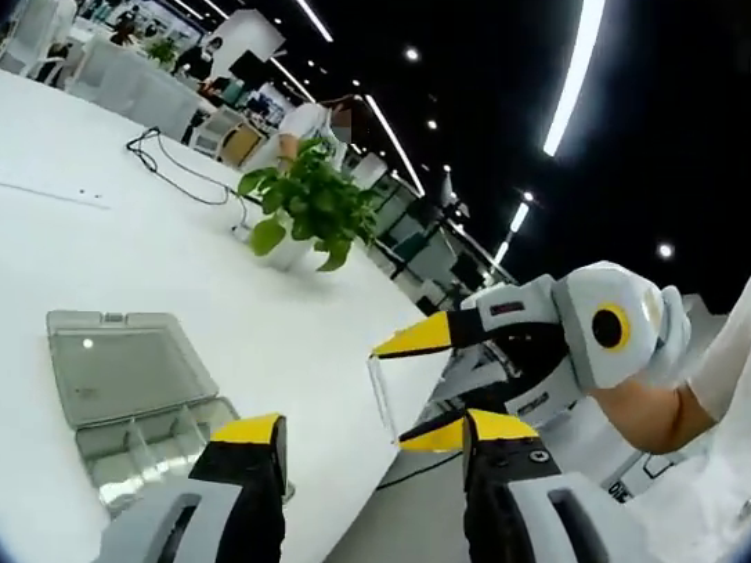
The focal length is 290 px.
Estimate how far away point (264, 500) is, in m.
0.06
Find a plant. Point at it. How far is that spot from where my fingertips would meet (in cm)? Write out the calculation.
Where the fingertips would meet: at (379, 424), depth ~ 11.6 cm
Plant: at (307, 195), depth ~ 61.3 cm
Forward = object depth - fingertip depth = 61.3 - 11.6 = 49.7 cm
Right of the fingertips ~ -14.4 cm
Down from the fingertips ~ -26.2 cm
Straight-line distance = sqrt(forward**2 + right**2 + down**2) = sqrt(49.7**2 + (-14.4)**2 + (-26.2)**2) = 58.0 cm
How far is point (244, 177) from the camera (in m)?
0.57
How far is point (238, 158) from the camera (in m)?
4.04
